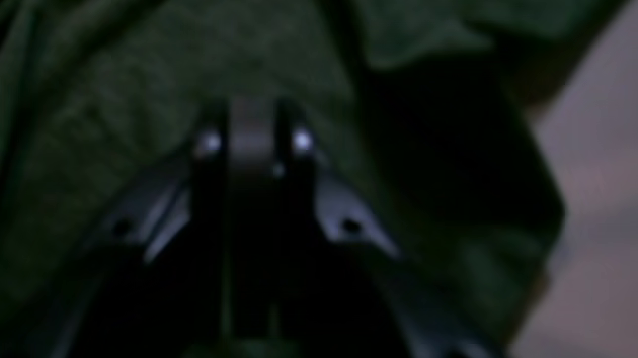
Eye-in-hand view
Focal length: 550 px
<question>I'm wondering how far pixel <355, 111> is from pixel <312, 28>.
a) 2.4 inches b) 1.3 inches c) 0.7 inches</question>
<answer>b</answer>
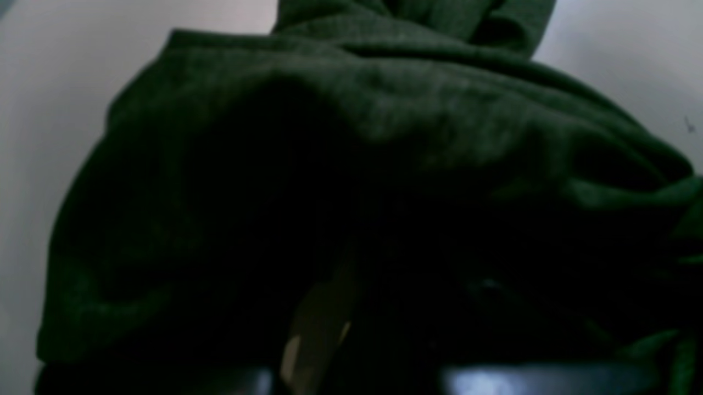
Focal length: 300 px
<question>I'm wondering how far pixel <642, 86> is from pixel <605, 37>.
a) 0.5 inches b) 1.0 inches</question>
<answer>b</answer>
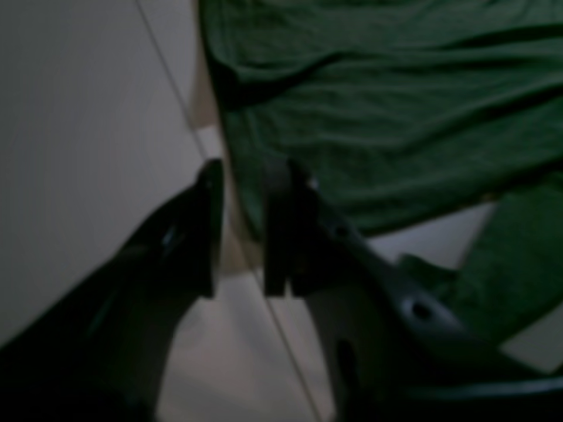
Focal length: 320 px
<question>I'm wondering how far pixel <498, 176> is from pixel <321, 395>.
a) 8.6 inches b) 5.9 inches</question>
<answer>a</answer>
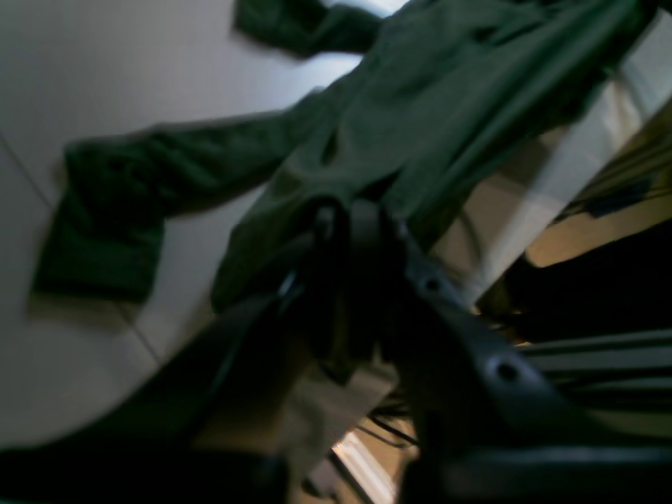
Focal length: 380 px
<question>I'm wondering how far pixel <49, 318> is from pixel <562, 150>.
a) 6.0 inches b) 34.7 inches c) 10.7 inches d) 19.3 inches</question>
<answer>d</answer>
